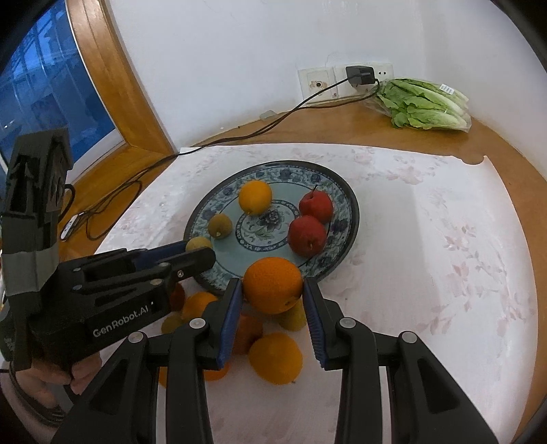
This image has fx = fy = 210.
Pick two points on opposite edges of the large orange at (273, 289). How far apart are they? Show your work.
Actual span ≈ 3.3 cm
Opposite edges: (266, 257), (279, 313)
Apparent span = √((279 − 266)² + (313 − 257)²) = 57 px
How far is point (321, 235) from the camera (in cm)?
15.8
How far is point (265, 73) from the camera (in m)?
0.367
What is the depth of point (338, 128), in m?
0.329
